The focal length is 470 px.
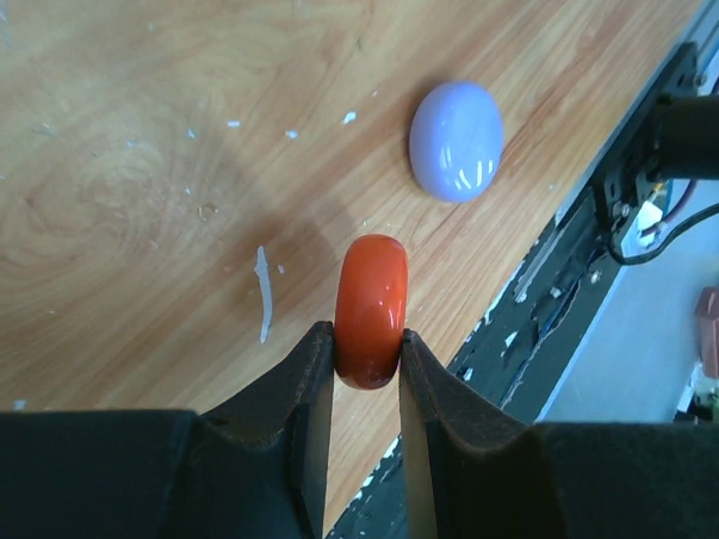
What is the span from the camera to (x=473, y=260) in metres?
0.242

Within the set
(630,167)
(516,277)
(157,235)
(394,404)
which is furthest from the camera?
(630,167)

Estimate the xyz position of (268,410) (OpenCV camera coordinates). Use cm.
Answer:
(-1.5, 2.4, 7.9)

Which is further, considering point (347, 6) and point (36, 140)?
point (347, 6)

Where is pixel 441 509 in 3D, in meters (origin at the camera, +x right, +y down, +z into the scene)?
(0.011, 0.031, 0.058)

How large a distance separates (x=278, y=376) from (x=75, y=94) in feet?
0.278

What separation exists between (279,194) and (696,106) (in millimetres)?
337

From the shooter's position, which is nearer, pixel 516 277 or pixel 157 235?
pixel 157 235

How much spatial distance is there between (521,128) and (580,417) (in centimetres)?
26.5

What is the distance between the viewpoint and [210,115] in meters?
0.137

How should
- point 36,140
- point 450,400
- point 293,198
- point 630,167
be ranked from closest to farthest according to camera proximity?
1. point 450,400
2. point 36,140
3. point 293,198
4. point 630,167

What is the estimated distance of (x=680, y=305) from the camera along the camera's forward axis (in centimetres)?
55.5

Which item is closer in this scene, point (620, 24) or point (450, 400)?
point (450, 400)

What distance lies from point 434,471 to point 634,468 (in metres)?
0.036

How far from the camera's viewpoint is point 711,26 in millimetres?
444

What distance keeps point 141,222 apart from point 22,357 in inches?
1.75

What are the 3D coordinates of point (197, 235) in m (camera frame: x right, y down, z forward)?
(-0.049, -0.010, 0.141)

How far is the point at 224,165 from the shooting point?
0.143 meters

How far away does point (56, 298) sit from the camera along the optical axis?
0.390ft

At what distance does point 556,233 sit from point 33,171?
0.280m

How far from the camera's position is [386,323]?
129 millimetres

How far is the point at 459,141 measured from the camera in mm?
184

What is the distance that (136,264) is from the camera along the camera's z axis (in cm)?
13.0
